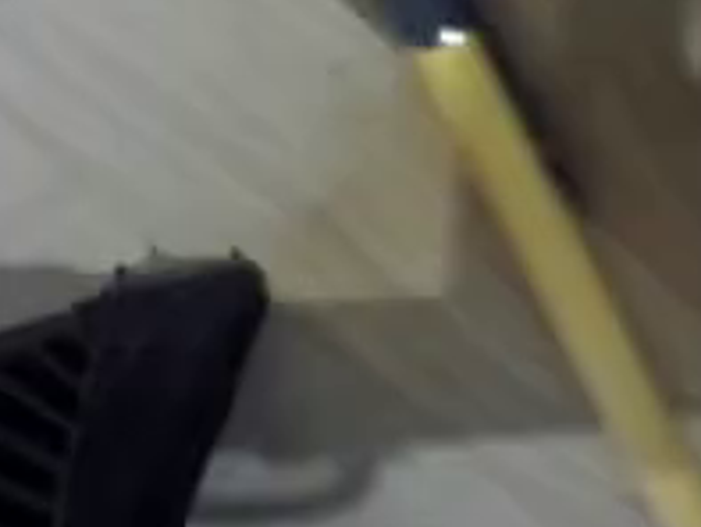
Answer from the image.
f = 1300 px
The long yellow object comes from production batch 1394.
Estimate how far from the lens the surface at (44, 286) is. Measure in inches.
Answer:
Along the camera's viewing axis, the surface at (44, 286) is 7.9in out.
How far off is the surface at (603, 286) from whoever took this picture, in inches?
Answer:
The camera depth at the surface at (603, 286) is 7.4in.
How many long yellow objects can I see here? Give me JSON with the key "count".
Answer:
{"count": 1}
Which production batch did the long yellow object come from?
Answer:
Batch 1394
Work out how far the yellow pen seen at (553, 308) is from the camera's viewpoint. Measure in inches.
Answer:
The depth of the yellow pen seen at (553, 308) is 7.5in.
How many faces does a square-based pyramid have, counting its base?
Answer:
A square-based pyramid has five faces.
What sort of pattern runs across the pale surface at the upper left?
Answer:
Faint diagonal streaks, like wood grain
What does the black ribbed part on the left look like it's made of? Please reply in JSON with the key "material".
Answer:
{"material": "plastic"}
